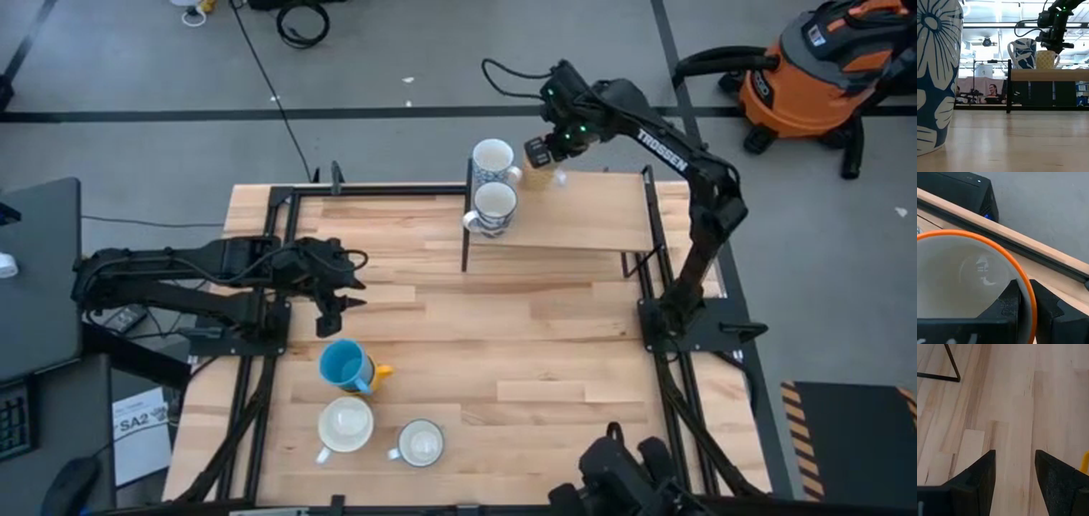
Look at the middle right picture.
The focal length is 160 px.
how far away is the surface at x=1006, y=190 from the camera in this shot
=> Around 1143 mm
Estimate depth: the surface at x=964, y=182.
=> Around 673 mm
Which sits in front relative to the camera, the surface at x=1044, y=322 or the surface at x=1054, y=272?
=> The surface at x=1044, y=322
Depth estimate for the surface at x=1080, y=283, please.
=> Around 325 mm
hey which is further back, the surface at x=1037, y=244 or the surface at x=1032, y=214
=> The surface at x=1032, y=214
